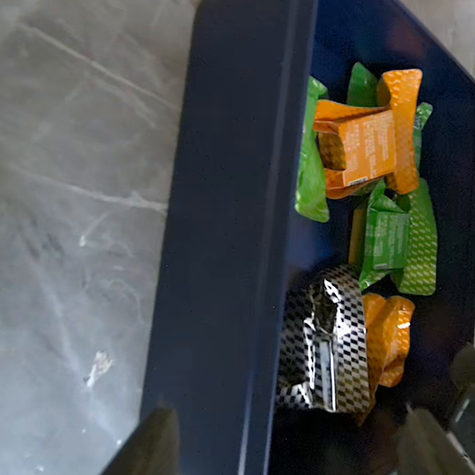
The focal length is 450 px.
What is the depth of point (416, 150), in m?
0.292
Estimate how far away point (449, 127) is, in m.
0.290
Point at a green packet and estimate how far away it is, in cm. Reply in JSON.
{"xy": [382, 221], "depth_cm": 26.1}
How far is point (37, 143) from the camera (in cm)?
13.7
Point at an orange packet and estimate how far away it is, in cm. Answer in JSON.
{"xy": [400, 82], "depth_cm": 25.6}
